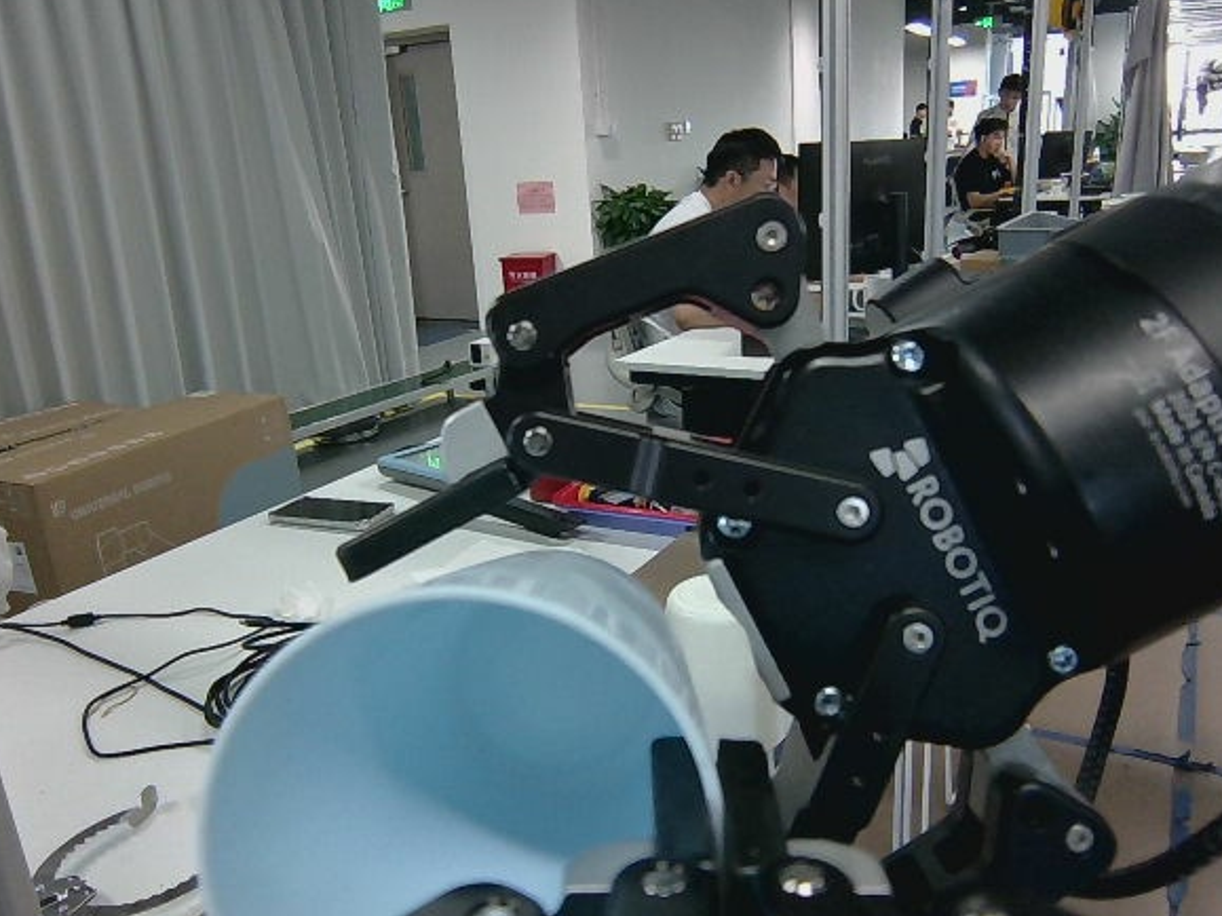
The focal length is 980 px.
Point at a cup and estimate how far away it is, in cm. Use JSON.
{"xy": [452, 735], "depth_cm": 20.7}
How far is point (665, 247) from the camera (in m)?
0.172
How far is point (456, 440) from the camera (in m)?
0.179
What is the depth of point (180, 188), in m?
3.651
